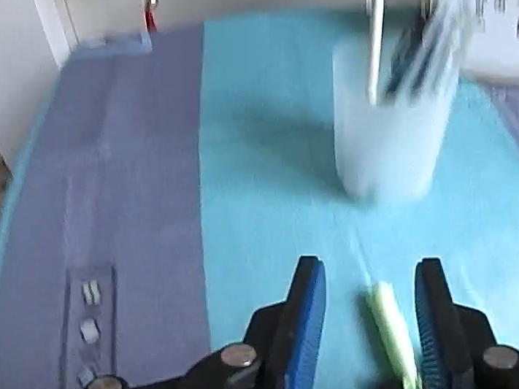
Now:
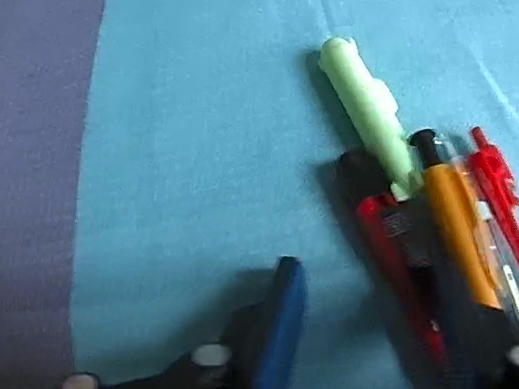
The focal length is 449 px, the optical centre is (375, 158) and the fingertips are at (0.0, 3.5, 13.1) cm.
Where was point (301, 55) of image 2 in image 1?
[351, 295]
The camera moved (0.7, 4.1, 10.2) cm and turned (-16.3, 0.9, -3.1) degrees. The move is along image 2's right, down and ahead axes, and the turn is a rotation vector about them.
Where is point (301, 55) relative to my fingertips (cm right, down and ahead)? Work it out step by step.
In image 1: (351, 295)
Lens distortion: too large to triangulate
Estimated depth ≈ 16.6 cm
Right of the camera = (x - centre x) * depth / focal length = (301 - 375) * 16.6 / 449 = -2.7 cm
Down from the camera = (y - centre y) * depth / focal length = (55 - 158) * 16.6 / 449 = -3.8 cm
Offset = (right, down, depth) - fingertips = (-2.7, -3.8, 16.6) - (0.0, 3.5, 13.1) = (-2.7, -7.3, 3.5) cm
Between the fingers? no
